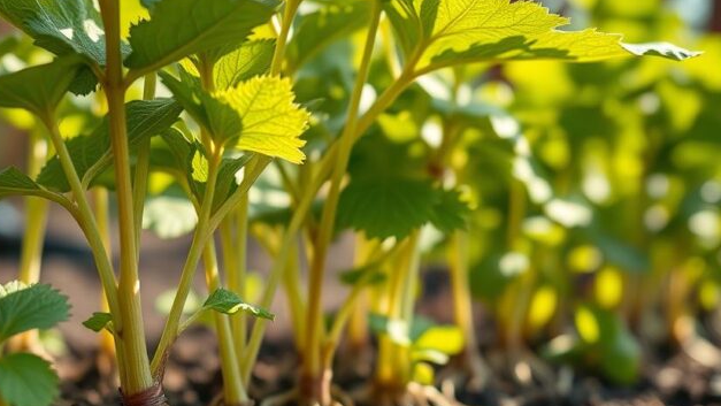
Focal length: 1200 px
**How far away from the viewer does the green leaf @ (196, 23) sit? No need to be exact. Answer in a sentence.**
Relative to the camera, the green leaf @ (196, 23) sits at a depth of 40cm.

